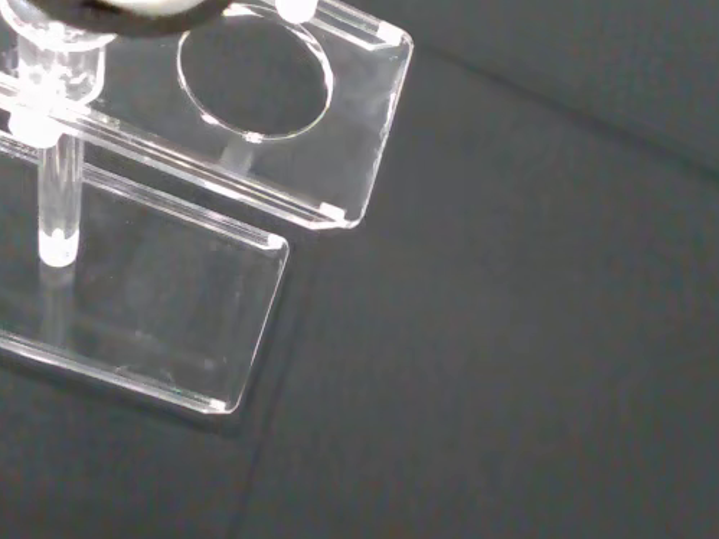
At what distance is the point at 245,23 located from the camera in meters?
0.260

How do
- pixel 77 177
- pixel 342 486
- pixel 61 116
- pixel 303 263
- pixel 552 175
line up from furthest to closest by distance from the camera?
pixel 552 175
pixel 303 263
pixel 342 486
pixel 77 177
pixel 61 116

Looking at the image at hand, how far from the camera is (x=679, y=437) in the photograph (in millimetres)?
482

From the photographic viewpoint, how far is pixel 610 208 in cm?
53.1

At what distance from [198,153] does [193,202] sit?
20.3 centimetres

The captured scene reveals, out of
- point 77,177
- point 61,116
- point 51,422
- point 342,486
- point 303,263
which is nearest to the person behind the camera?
point 61,116

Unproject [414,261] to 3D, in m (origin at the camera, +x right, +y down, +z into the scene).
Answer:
(0.029, -0.004, 0.471)

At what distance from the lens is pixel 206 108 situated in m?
0.247

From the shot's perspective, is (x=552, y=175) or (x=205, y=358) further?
(x=552, y=175)

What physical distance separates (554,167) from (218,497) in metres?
0.279

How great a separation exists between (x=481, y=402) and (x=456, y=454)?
32 millimetres

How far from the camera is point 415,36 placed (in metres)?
0.534

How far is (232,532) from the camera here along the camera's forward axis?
0.388 m

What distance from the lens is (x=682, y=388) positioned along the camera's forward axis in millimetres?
496

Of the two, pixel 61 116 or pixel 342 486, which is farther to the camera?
pixel 342 486

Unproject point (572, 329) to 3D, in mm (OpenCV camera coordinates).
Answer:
(119, 34, 488)

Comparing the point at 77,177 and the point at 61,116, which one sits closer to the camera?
the point at 61,116

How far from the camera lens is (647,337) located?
0.502 meters

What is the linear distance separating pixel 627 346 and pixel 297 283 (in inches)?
7.63

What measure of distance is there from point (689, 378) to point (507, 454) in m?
0.131

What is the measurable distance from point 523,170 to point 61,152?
28.8 cm

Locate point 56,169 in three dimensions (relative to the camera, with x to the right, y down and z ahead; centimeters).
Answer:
(-10.9, -3.6, 32.6)

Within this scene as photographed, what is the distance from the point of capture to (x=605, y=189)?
536 mm
